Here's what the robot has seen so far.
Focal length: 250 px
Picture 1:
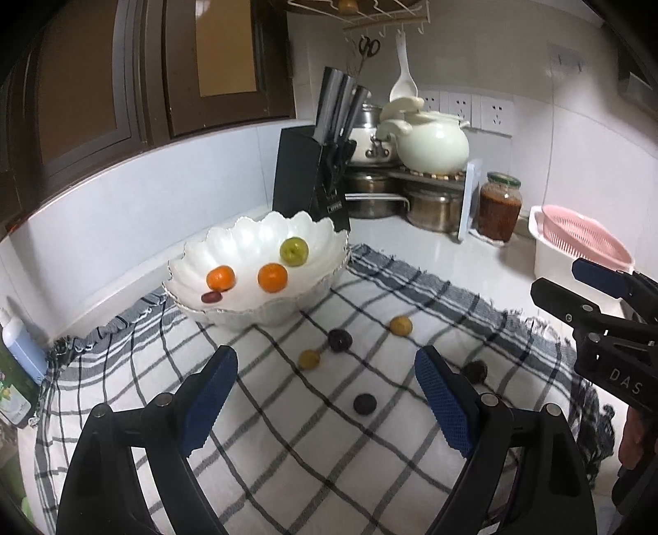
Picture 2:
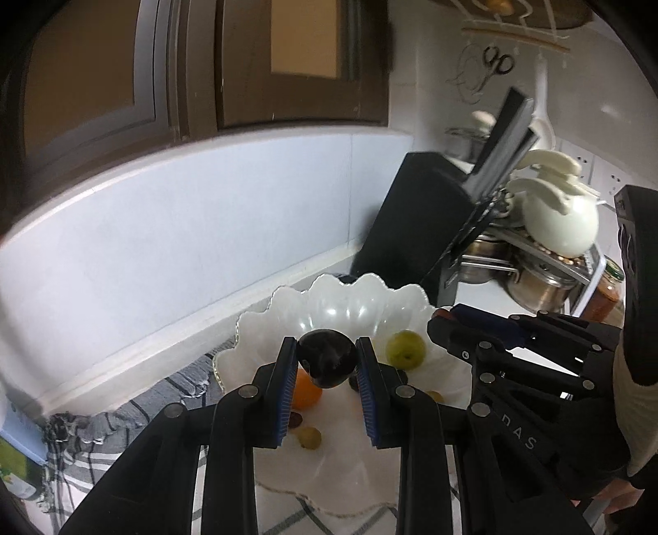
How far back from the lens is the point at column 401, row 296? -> approx. 32.3 centimeters
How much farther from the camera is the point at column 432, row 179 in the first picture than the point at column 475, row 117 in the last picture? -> 10.5 centimeters
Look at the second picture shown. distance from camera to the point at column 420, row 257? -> approx. 30.9 centimeters
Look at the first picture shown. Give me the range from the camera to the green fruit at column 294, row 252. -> approx. 40.3 centimeters
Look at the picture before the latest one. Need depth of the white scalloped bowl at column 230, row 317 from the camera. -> approx. 25.7 centimeters
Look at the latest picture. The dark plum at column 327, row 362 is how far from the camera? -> approx. 10.7 centimeters
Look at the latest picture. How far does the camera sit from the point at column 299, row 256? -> approx. 37.8 centimeters
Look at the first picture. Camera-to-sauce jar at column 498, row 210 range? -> approx. 43.0 centimeters
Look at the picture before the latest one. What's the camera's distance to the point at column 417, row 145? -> approx. 41.1 centimeters
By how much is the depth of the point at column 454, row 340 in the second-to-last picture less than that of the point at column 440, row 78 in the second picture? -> 9.4 centimeters
